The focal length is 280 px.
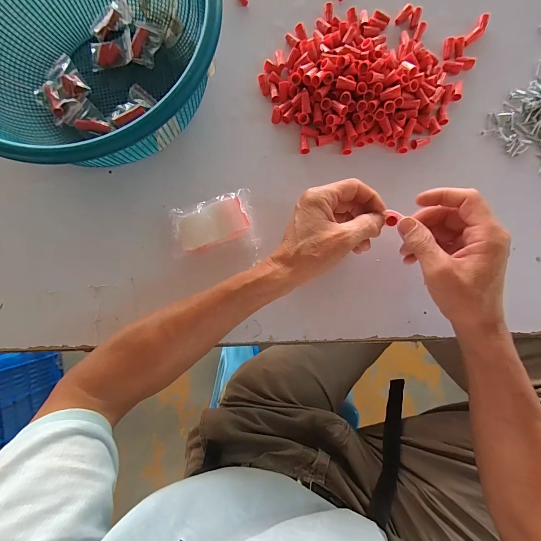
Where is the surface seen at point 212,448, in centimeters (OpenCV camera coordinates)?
(-7.7, 23.7, 37.6)

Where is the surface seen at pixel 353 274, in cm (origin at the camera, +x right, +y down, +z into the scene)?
(10.1, 0.5, 34.5)

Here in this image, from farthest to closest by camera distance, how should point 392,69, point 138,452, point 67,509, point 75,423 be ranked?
1. point 138,452
2. point 392,69
3. point 75,423
4. point 67,509

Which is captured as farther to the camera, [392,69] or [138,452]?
[138,452]

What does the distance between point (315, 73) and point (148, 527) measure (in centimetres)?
45.9

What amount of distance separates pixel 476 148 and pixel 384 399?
3.096 feet

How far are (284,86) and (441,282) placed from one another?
0.958ft

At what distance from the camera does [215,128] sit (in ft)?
1.167

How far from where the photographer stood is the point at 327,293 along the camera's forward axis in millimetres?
342

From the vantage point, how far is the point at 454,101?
357 mm

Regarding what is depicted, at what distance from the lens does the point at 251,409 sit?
0.412 meters

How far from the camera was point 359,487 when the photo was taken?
36.8cm

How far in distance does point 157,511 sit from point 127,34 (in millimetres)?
509

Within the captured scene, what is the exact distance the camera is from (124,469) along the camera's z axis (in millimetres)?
1007

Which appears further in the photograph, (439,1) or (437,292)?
(439,1)

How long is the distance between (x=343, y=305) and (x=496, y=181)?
249 millimetres

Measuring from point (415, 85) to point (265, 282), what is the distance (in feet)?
0.972

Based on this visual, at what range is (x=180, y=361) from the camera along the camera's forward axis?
0.288 metres

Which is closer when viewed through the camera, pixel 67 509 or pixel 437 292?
pixel 67 509

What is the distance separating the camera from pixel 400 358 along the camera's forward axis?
104.3 centimetres

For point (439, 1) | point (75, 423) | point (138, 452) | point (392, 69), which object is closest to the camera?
point (75, 423)

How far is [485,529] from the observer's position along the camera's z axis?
336 mm

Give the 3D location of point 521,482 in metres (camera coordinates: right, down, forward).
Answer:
(0.226, 0.191, 0.254)
